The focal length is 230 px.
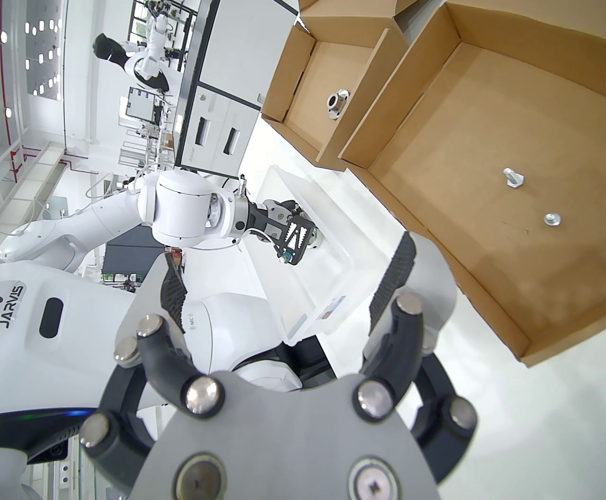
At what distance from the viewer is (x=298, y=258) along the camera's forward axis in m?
0.332

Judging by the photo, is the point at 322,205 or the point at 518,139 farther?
the point at 322,205

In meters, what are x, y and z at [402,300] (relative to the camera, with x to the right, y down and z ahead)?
(0.037, 0.019, 0.074)

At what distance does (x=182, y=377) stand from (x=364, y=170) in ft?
1.223

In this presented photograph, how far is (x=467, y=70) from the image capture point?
0.262 metres

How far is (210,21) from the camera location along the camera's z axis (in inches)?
27.49

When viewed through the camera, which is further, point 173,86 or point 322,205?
point 173,86

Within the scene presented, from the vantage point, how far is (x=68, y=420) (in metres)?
0.316

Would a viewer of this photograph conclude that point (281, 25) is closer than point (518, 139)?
No

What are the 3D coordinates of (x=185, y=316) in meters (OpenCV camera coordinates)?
(-0.225, 0.155, 0.478)

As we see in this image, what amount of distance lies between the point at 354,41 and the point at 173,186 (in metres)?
0.438

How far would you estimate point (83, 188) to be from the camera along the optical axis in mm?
5258

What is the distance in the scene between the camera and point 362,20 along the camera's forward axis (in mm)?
335

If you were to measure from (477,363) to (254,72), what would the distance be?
42.91 inches

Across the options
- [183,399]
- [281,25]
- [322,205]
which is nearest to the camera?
[183,399]

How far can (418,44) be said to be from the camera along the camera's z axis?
0.256 meters

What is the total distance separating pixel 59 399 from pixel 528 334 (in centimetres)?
58.1

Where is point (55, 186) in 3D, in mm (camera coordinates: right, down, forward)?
(-5404, -1298, 4919)

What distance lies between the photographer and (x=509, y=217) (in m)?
0.223

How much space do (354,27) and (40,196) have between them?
7.298 m

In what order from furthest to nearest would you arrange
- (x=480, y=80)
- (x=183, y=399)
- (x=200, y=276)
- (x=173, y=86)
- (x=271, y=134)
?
(x=200, y=276) > (x=173, y=86) > (x=271, y=134) > (x=480, y=80) > (x=183, y=399)

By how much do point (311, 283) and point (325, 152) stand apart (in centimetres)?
26.1

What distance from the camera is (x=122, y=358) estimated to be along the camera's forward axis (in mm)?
72
